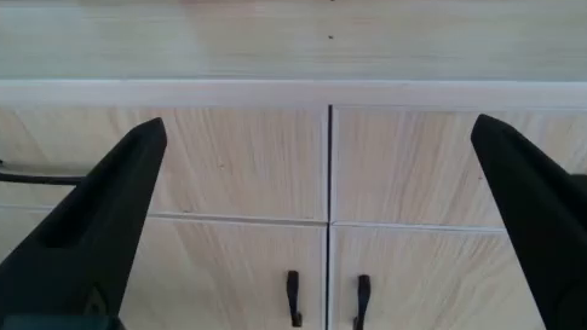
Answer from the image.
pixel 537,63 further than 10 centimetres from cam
Yes
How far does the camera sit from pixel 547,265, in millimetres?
Around 87 millimetres
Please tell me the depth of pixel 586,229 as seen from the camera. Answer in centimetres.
Around 8 centimetres
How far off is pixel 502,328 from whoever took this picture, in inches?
Around 18 inches
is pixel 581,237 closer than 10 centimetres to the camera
Yes
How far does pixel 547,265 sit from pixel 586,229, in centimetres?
Around 1 centimetre
